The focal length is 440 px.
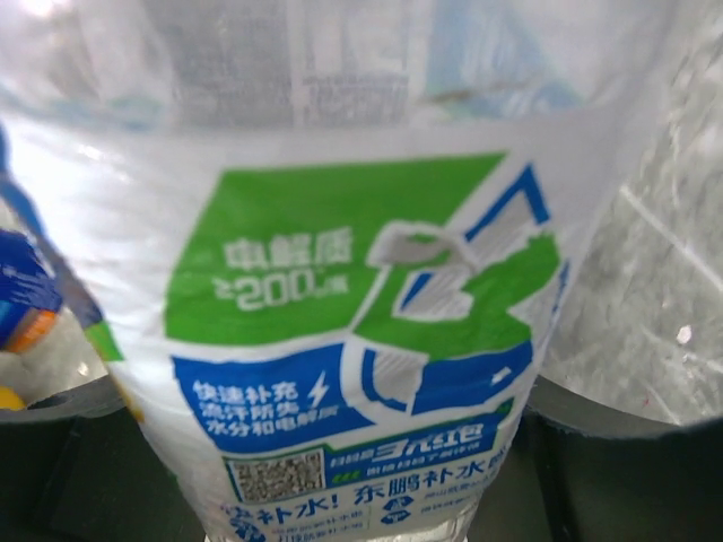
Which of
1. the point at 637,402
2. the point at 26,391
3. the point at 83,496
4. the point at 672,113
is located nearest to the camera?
the point at 83,496

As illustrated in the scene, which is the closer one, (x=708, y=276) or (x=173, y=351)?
(x=173, y=351)

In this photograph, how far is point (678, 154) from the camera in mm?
225

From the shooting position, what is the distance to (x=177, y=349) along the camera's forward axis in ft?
0.134

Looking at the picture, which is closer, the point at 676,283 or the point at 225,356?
the point at 225,356

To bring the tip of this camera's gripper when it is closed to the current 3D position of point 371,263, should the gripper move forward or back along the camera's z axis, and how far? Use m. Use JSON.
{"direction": "back", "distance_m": 0.108}

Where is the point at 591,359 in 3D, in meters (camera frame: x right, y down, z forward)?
(0.112, 0.041, 0.212)

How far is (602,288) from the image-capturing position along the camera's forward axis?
21.9cm

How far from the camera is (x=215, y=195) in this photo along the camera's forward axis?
0.037 metres

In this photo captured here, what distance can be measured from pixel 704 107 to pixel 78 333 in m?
0.453

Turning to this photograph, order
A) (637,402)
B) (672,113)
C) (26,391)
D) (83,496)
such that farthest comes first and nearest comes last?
(26,391)
(672,113)
(637,402)
(83,496)

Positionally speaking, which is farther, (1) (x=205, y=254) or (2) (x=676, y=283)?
(2) (x=676, y=283)

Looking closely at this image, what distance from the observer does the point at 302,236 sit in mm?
39

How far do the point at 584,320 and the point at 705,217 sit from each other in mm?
75

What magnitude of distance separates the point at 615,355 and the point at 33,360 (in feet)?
1.427

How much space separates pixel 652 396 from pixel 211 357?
219 mm

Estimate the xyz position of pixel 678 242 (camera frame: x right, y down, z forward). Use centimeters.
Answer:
(15.5, -1.5, 21.2)

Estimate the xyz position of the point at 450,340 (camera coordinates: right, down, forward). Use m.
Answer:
(0.010, 0.007, 0.047)

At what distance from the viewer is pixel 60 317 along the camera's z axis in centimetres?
37.7

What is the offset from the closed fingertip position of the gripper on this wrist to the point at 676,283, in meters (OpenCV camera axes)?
(0.156, -0.013, 0.058)

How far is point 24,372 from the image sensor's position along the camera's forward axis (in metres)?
0.374

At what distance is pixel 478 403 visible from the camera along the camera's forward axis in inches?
2.02

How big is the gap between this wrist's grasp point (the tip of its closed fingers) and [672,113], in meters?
0.216

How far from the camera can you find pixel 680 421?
191 mm

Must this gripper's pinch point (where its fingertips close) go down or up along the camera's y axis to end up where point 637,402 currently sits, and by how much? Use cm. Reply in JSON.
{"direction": "down", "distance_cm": 4.1}

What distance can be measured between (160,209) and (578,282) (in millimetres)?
227

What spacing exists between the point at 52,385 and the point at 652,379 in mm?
415
